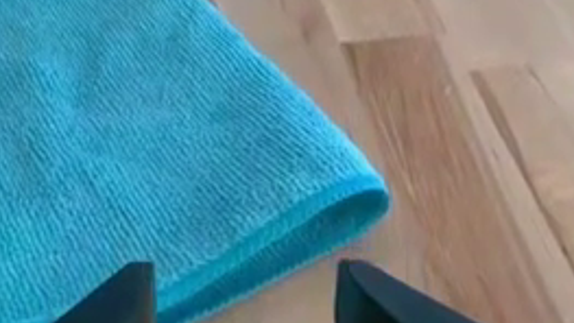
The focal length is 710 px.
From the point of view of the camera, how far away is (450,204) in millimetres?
238

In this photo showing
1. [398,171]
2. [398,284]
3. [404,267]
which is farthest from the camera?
[398,171]

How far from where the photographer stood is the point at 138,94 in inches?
8.84

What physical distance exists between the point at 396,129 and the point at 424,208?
3.4cm

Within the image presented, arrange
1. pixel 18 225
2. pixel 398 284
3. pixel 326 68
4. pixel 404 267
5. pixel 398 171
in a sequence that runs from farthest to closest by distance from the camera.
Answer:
1. pixel 326 68
2. pixel 398 171
3. pixel 404 267
4. pixel 18 225
5. pixel 398 284

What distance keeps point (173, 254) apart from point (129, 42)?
0.273 feet

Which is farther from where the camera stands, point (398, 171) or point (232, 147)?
point (398, 171)

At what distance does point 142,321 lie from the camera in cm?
8.6

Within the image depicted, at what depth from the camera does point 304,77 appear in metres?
0.268

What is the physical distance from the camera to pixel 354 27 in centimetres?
28.9

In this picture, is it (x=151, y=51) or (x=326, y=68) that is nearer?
(x=151, y=51)

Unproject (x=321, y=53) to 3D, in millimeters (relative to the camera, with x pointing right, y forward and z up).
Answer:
(12, 277, 42)

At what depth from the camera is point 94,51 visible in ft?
0.767

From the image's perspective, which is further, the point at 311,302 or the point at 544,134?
the point at 544,134

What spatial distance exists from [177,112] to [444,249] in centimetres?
9.3

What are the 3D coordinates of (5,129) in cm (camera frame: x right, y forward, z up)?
(-8.9, 21.3, 1.0)

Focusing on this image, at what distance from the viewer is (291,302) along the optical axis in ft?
0.684

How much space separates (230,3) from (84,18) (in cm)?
7.1

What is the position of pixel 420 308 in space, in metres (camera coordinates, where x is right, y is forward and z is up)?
(0.016, 0.089, -0.018)

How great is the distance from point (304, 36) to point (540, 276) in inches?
4.85

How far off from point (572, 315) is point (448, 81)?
0.096m

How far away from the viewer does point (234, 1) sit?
0.292m

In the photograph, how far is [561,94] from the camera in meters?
0.275
